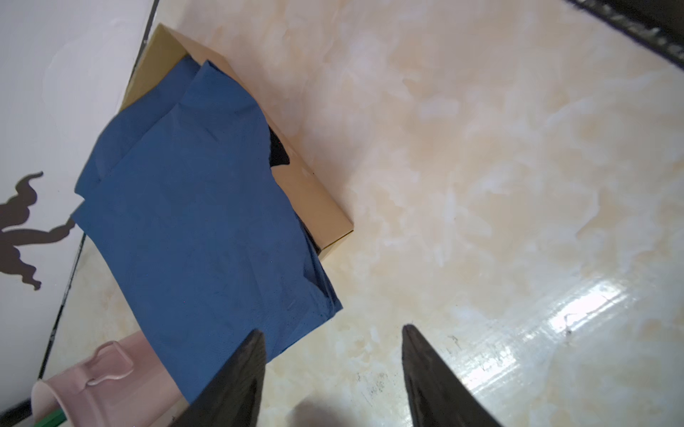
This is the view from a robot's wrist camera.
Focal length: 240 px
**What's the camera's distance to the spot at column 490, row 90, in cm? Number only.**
15.3

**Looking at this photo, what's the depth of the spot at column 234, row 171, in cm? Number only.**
18.2

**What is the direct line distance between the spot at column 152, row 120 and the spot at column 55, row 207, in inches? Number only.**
13.2

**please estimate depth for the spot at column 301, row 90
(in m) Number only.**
0.205

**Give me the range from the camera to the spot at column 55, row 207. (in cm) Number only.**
37.9

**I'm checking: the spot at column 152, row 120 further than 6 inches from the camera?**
yes

